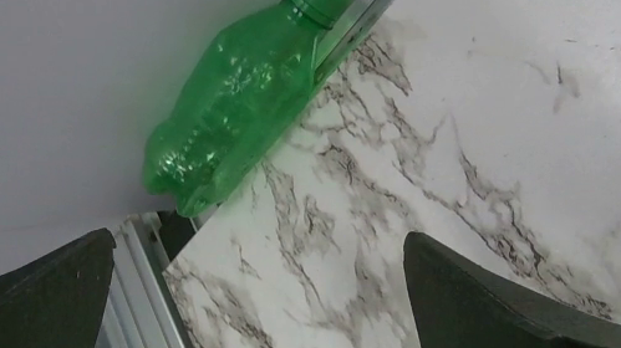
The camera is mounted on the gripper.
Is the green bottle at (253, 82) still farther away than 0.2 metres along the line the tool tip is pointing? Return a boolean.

false

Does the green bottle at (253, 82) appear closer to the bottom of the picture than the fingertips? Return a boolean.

false

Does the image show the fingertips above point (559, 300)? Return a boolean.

true

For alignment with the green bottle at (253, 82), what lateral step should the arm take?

0.007 metres left

